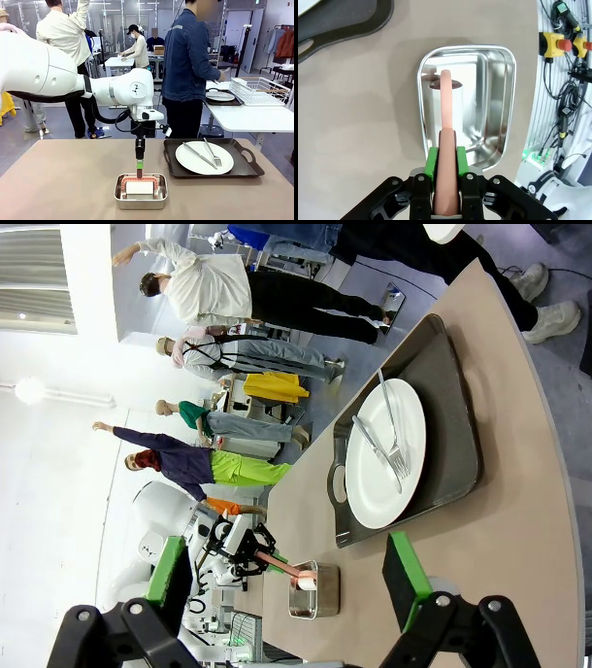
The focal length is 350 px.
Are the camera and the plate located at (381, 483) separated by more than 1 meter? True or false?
false
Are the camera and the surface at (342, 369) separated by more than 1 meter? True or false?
true
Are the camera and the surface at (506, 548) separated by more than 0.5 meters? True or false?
false
